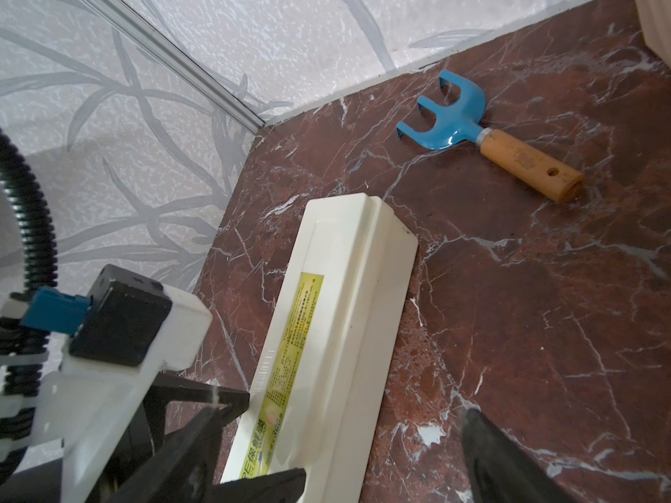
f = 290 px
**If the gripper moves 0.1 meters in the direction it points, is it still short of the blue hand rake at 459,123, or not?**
Yes.

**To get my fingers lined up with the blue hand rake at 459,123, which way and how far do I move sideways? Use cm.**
Right 11.5 centimeters.

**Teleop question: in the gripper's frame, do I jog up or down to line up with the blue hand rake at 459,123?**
Up.

